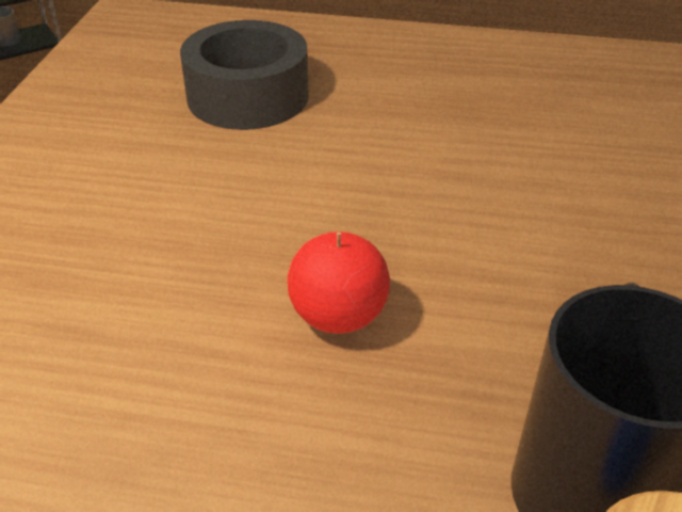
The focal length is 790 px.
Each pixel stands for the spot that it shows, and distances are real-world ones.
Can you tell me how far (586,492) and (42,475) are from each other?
0.912 feet

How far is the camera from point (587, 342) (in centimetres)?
39.4

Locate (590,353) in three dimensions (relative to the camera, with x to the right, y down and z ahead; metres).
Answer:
(0.126, 0.049, 0.400)

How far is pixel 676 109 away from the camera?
2.309 feet

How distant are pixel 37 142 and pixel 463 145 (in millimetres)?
353

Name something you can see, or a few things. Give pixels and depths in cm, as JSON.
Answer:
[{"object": "mug", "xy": [588, 434], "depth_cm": 33.2}]

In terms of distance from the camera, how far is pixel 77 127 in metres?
0.68

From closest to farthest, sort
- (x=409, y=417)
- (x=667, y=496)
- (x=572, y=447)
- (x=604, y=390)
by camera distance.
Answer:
(x=667, y=496), (x=572, y=447), (x=604, y=390), (x=409, y=417)

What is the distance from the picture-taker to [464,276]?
1.772ft

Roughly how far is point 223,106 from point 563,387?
16.54 inches

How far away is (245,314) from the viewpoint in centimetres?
51.2

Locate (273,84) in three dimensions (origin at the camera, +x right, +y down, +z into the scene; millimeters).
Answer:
(-56, -141, 655)

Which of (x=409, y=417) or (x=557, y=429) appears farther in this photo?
(x=409, y=417)

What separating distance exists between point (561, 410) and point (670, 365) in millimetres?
80

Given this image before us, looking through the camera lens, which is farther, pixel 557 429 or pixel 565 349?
pixel 565 349

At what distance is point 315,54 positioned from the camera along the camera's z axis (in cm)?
77.6

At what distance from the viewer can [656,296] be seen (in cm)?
36.9

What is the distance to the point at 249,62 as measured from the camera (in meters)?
0.73
